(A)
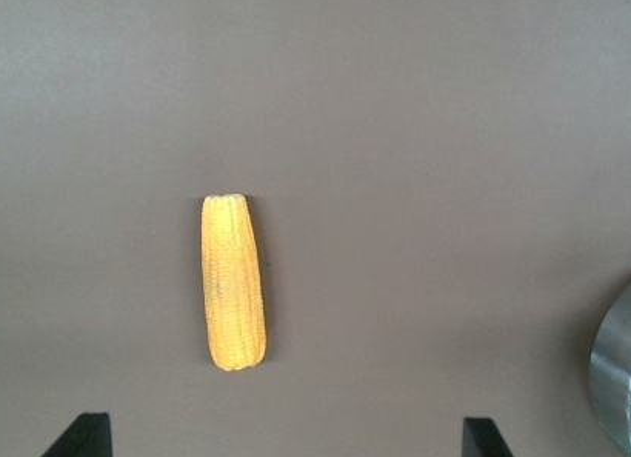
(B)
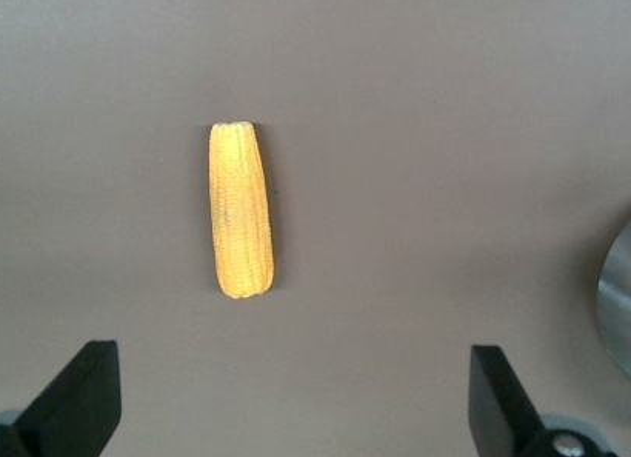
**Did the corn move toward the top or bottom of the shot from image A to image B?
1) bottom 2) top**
2

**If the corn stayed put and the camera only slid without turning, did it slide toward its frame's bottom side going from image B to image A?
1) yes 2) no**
2

